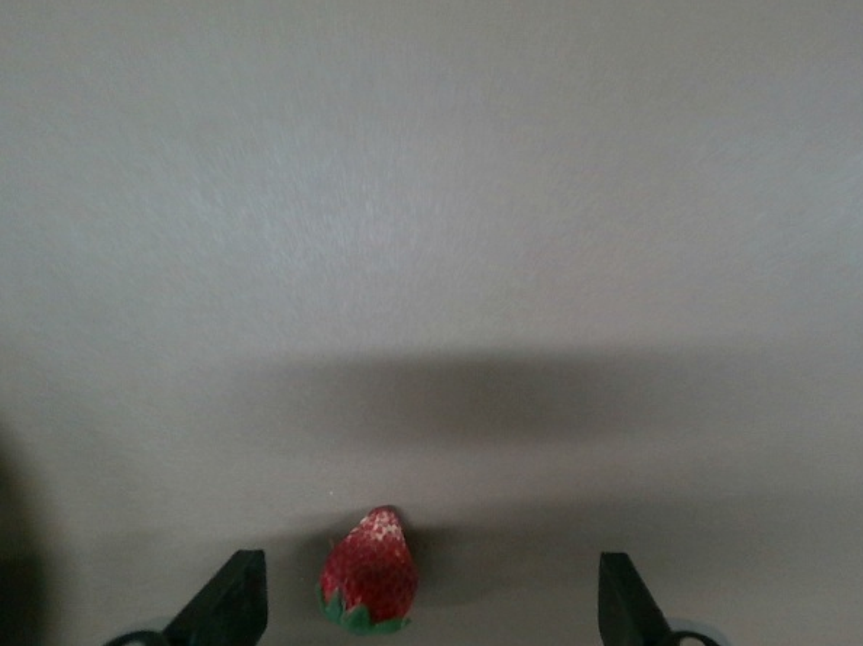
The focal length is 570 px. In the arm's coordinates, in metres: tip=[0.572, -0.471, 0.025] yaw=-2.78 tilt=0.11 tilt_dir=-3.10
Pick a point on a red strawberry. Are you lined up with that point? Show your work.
Red strawberry: at (366, 585)
Spot straight below the gripper: (430, 525)
Gap right in the image ≈ -0.020 m
Gap up in the image ≈ -0.008 m
Image right, in the arm's axes = (cos(yaw), sin(yaw)) = (cos(-2.78), sin(-2.78)) = (-0.935, -0.354)
Image up, in the arm's axes = (-sin(yaw), cos(yaw)) = (0.354, -0.935)
Move = gap right · image right + gap up · image up = -0.020 · (-0.935, -0.354) + (-0.008) · (0.354, -0.935) = (0.016, 0.015) m
New position = tip + move = (0.572, -0.471) + (0.016, 0.015) = (0.588, -0.456) m
Length of the move = √(0.016² + 0.015²) = 0.022 m
Lined up (within 0.02 m)? 0.022 ≥ 0.02, so no
